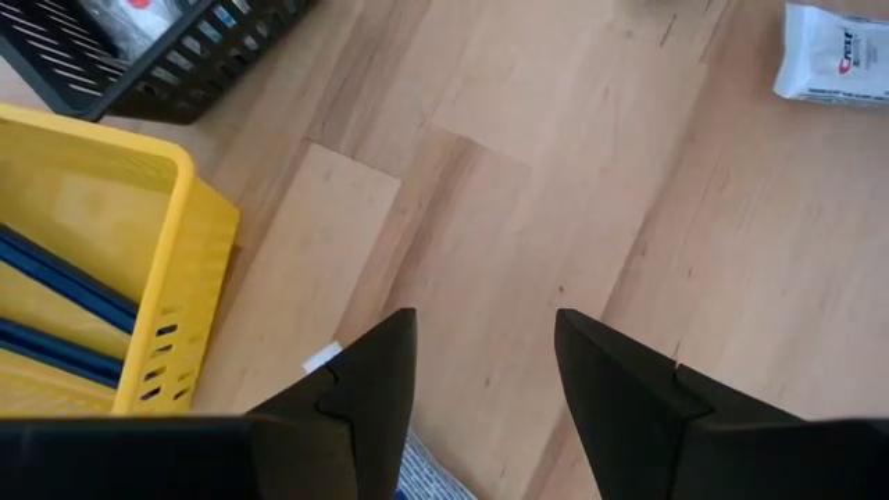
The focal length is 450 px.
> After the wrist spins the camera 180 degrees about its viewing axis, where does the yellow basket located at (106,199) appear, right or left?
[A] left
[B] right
[B]
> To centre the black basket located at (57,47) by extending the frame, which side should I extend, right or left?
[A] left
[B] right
[A]
